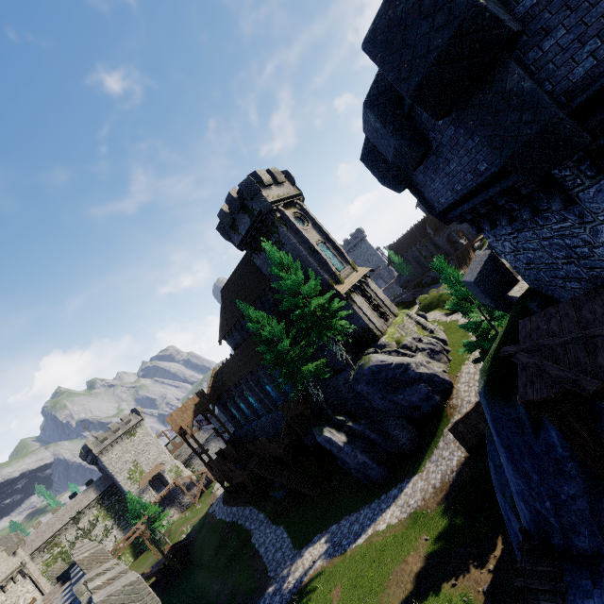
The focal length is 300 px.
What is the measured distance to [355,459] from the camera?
82.9ft

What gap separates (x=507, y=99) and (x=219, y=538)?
147ft

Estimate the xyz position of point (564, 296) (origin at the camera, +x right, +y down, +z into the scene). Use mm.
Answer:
(6881, -136, 7906)

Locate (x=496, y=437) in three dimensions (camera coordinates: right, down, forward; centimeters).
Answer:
(539, 375, 835)

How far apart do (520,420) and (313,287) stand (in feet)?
58.0

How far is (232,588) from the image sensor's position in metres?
27.0

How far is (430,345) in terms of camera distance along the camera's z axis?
27188 millimetres

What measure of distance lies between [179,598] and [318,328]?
115 feet

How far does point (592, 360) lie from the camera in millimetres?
4758

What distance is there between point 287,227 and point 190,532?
46317 mm

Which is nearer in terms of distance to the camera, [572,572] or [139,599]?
[572,572]

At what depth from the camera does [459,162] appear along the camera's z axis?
20.8 ft

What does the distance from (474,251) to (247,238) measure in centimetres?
4241

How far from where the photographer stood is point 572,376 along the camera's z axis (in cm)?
475

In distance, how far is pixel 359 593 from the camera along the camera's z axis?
59.1 feet

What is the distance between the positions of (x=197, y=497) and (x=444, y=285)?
64.0 meters

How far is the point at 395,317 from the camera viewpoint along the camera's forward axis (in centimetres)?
3180

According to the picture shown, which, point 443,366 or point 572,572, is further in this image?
point 443,366

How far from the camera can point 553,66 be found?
14.0 feet

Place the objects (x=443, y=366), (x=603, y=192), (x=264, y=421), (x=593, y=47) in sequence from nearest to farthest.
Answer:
(x=593, y=47), (x=603, y=192), (x=443, y=366), (x=264, y=421)

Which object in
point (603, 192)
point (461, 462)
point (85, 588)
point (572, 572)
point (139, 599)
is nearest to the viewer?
point (603, 192)

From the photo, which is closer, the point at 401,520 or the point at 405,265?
the point at 401,520

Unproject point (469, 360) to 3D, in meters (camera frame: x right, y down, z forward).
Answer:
(14.01, 4.86, 25.27)
